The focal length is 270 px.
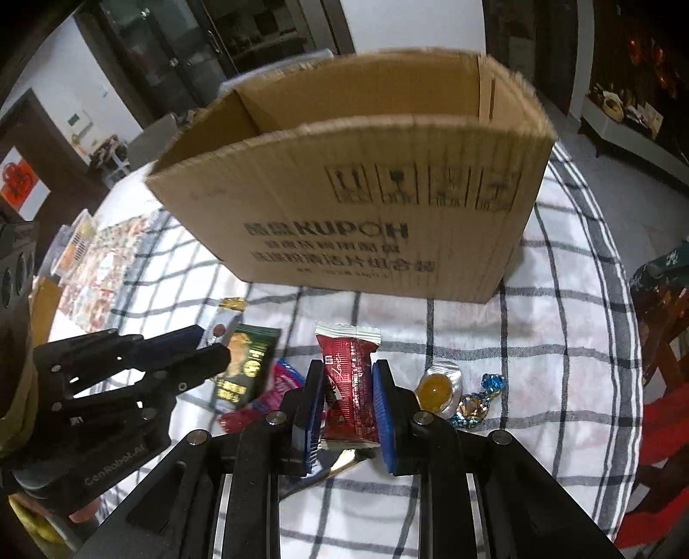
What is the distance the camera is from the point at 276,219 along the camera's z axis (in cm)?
14.4

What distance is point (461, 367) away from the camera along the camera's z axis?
0.177 m

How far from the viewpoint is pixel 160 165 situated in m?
0.138

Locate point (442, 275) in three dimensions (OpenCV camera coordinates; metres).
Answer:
(0.061, -0.014, 0.164)

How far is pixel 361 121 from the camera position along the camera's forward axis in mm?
81

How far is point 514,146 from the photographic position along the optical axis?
0.229 ft

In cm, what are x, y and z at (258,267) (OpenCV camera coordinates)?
(-7.5, -2.5, 21.3)

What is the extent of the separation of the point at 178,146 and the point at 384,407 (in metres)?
0.220

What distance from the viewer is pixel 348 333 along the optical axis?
4.98 inches

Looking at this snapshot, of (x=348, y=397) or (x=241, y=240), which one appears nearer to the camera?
(x=348, y=397)

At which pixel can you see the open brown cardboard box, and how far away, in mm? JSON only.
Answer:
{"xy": [366, 223], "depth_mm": 133}

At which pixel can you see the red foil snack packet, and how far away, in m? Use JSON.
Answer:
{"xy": [349, 383], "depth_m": 0.113}

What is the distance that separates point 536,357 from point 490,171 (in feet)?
0.500

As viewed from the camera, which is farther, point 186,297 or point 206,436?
point 186,297

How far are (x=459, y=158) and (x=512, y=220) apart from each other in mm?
44

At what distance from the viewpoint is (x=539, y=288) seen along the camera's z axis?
0.184 metres

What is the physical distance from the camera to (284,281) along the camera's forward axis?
23.2 centimetres

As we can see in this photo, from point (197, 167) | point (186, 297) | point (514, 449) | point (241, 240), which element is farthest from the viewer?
point (186, 297)

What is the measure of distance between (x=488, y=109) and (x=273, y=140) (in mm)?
164
